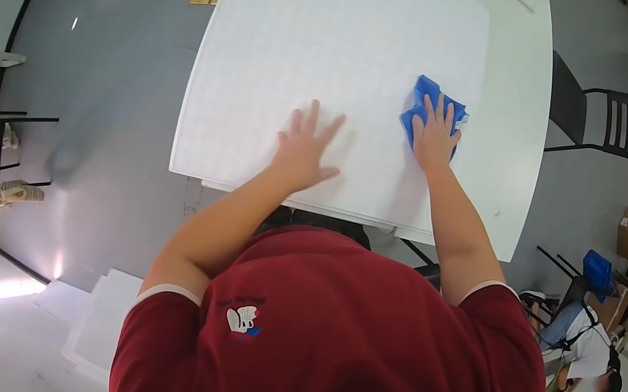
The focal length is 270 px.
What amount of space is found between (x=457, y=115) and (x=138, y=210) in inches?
50.53

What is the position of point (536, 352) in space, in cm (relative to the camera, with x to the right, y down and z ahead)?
(19.8, 13.6, 14.9)

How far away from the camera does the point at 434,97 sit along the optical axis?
46.7cm

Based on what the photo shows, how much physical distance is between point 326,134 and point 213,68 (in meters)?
0.251

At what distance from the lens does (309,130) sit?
1.408 ft

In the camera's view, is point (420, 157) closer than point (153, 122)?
Yes

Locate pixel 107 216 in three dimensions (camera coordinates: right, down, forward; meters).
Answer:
(-1.009, 0.084, 1.043)

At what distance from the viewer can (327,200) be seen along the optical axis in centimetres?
52.1

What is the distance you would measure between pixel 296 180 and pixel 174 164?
0.832 ft

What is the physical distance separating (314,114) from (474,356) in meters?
0.398

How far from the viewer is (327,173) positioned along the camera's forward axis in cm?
44.4

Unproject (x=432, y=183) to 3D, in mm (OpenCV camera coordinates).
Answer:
(207, -23, 447)

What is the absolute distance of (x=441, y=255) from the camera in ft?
1.215

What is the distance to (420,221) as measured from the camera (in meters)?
0.540

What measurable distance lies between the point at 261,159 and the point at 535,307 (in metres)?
2.039

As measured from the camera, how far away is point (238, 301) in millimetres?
194

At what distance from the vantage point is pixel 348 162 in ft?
1.668

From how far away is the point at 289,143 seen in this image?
1.379 feet

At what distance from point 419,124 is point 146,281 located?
490 mm
